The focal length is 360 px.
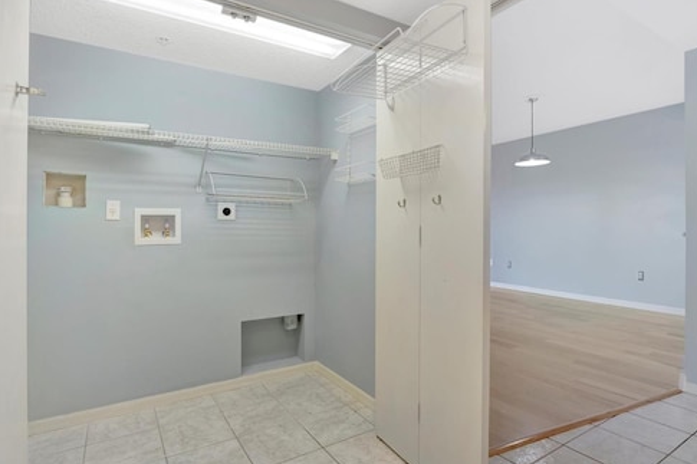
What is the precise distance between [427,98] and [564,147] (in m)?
5.38

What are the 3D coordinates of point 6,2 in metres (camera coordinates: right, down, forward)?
(-0.97, -0.66, 1.05)

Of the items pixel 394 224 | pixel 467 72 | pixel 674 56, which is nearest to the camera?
pixel 467 72

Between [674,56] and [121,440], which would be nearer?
[121,440]

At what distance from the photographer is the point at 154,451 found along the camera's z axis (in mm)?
2003

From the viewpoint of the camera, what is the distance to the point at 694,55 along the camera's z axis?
2.44 metres

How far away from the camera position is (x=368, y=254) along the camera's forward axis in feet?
8.00

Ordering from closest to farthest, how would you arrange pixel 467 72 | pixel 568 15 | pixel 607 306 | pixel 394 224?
pixel 467 72 → pixel 394 224 → pixel 568 15 → pixel 607 306

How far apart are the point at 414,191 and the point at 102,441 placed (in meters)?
2.22

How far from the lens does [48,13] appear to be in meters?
1.97

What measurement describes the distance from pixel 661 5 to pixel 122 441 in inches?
159

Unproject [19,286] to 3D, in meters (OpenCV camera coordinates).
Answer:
(-1.07, 0.18, 1.23)

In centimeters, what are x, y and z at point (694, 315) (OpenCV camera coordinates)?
(246, 59, 247)

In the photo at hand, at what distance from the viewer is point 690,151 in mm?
2491

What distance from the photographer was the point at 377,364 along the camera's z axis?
2.10 m

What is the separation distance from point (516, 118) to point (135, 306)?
5.16 meters

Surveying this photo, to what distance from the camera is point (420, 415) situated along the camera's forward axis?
1743 mm

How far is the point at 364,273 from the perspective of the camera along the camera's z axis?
2.49m

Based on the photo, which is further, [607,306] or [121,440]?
[607,306]

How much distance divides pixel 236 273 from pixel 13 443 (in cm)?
169

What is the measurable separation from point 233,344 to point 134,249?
0.98m

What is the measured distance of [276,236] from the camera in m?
2.96

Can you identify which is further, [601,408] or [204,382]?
[204,382]
